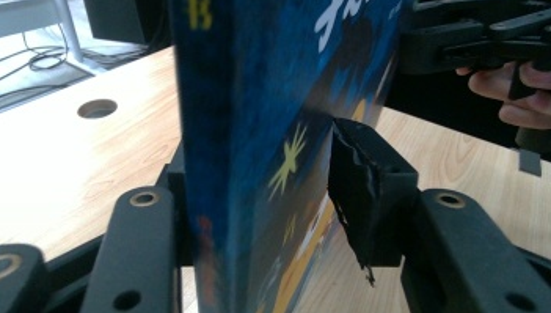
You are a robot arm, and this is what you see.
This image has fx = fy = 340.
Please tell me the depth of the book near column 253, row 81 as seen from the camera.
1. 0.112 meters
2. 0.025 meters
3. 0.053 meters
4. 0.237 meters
3. 0.053 meters
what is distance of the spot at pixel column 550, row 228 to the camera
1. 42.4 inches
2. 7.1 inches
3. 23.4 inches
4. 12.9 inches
4. 12.9 inches
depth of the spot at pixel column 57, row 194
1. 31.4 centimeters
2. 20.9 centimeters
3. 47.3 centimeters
1. 31.4 centimeters
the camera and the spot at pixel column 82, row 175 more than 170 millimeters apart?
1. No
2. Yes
2. Yes
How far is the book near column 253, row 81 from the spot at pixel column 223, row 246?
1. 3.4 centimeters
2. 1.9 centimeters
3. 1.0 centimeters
1. 3.4 centimeters
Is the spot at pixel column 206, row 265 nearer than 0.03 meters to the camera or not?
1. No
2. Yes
1. No
